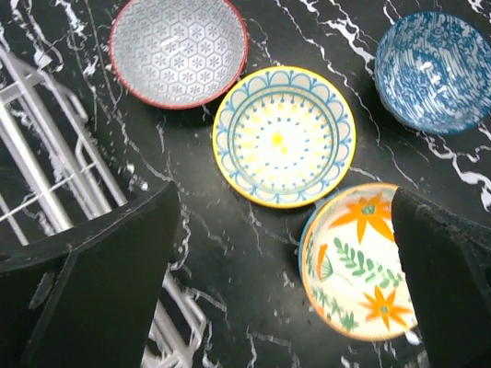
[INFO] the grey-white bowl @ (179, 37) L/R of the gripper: left
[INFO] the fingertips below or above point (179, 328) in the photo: above
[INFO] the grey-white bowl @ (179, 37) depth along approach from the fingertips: 22 cm
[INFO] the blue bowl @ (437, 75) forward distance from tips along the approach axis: 22 cm
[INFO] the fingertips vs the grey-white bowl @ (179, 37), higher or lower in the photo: lower
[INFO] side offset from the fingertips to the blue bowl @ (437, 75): right: 16 cm
